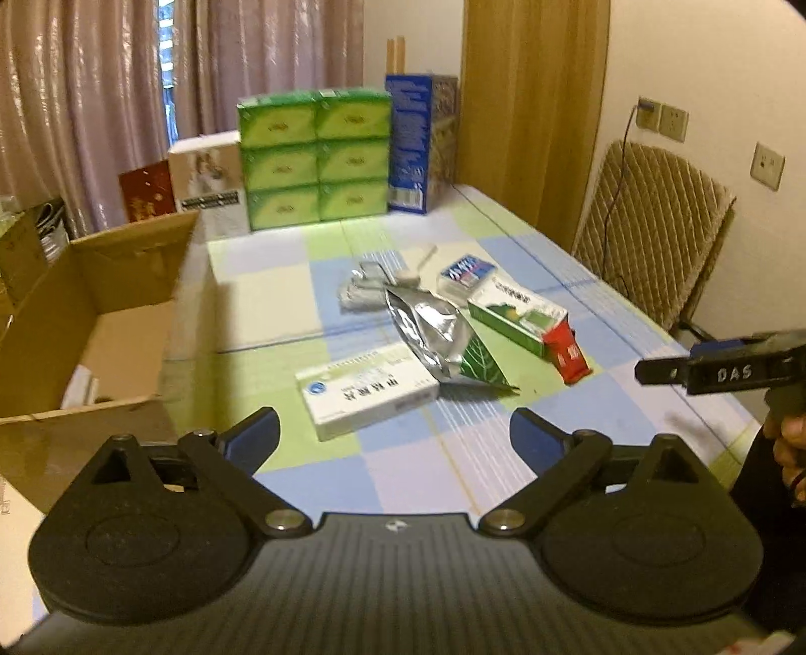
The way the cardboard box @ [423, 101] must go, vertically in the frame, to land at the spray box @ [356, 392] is down.
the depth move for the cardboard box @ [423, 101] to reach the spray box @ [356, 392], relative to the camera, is closer
